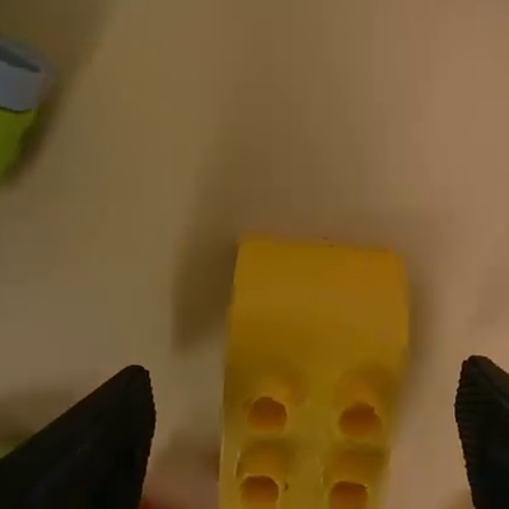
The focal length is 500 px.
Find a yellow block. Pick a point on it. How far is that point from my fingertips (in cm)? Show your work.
Where the fingertips would meet: pixel (306, 388), depth ~ 9.5 cm
Yellow block: pixel (321, 312), depth ~ 8.6 cm
Forward = object depth - fingertip depth = 8.6 - 9.5 = -0.9 cm
Right of the fingertips ~ 0.3 cm
Down from the fingertips ~ -1.7 cm
Total distance = sqrt(forward**2 + right**2 + down**2) = sqrt((-0.9)**2 + 0.3**2 + (-1.7)**2) = 1.9 cm
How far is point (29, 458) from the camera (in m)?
0.060
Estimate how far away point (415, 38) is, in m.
0.094
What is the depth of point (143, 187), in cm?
10.1
